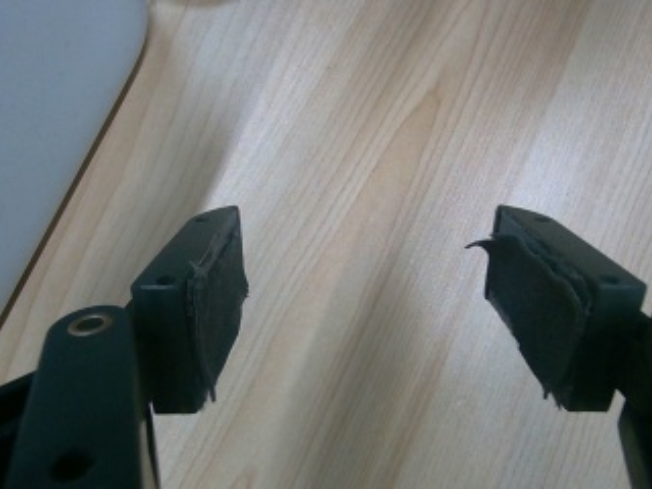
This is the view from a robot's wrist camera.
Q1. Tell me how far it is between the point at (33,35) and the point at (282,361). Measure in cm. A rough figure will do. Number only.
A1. 11

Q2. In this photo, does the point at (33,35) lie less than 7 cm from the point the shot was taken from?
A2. No

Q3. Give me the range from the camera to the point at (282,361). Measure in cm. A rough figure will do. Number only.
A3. 14

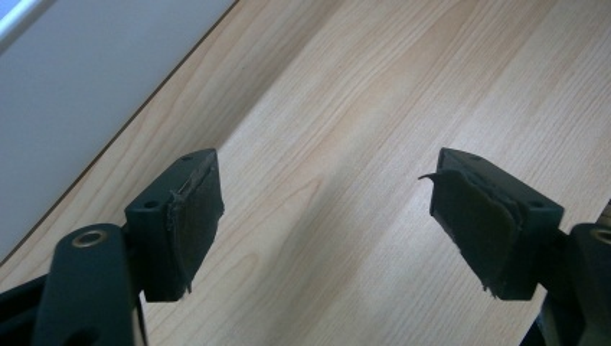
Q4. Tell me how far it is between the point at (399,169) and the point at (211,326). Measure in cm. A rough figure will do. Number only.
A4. 12

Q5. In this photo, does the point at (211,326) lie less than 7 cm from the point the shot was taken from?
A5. No

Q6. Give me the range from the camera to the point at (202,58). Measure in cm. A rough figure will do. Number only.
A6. 17

